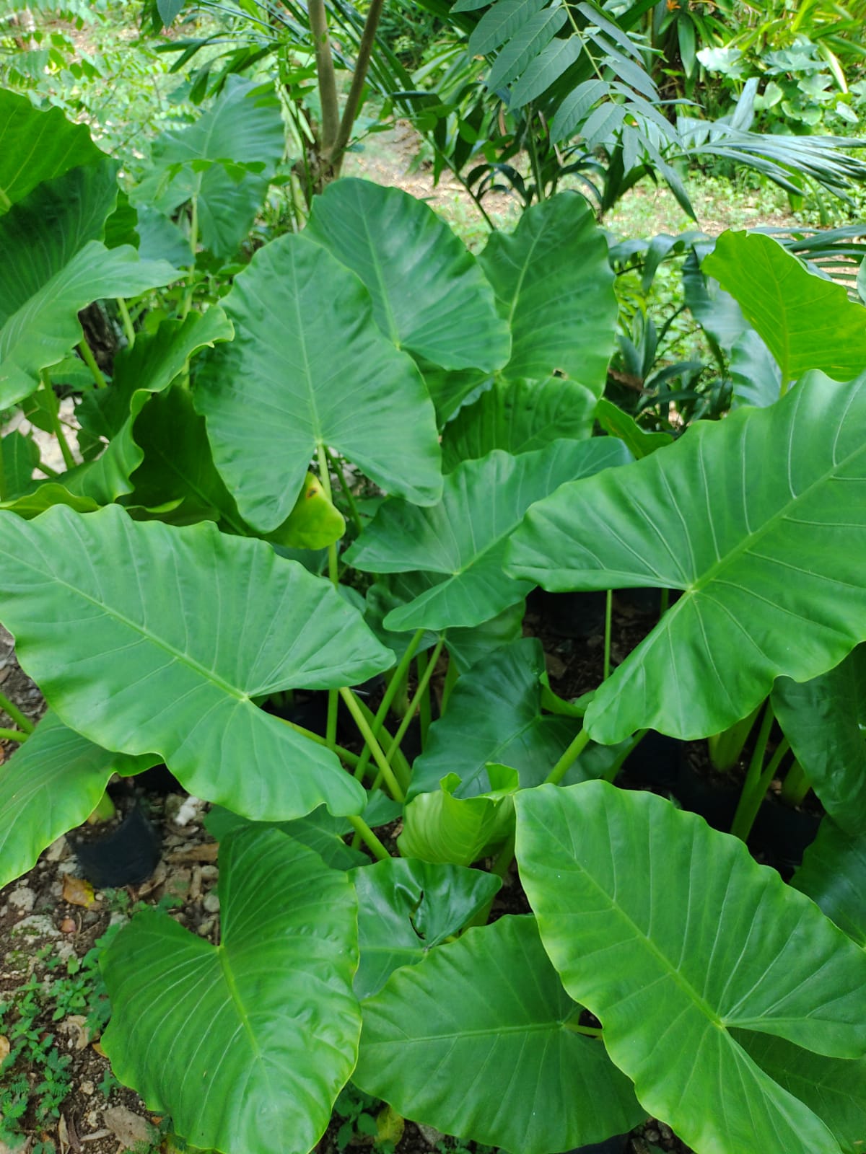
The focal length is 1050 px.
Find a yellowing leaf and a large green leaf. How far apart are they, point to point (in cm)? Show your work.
Yellowing leaf: at (311, 519), depth ≈ 160.4 cm
Large green leaf: at (311, 386), depth ≈ 163.1 cm
Gap across the image ≈ 20.9 cm
Depth gap = 163.1 − 160.4 = 2.7 cm
Straight-line distance = √(gap across the image² + depth gap²) = √(20.9² + 2.7²) = 21.1 cm
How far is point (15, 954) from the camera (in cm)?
171.2
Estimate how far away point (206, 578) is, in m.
1.329
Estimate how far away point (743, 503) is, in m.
1.303
